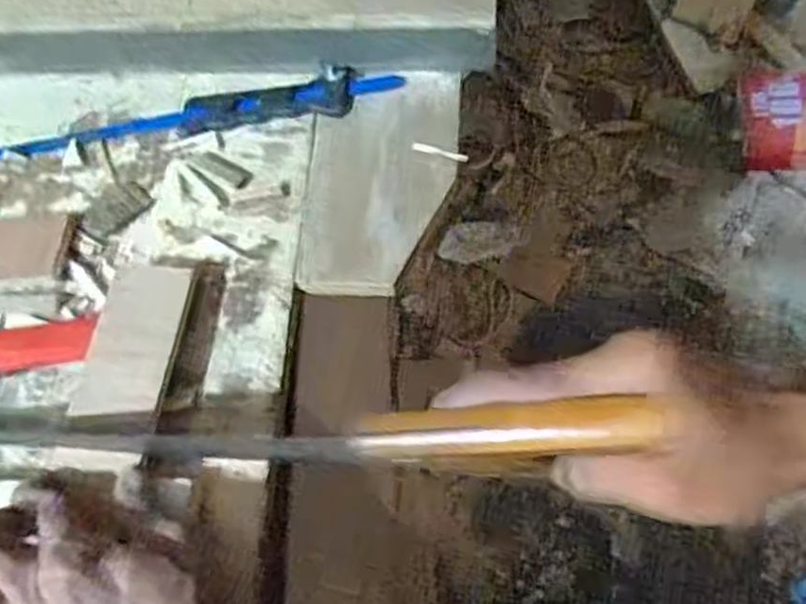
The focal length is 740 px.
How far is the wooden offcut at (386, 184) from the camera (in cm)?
49.9
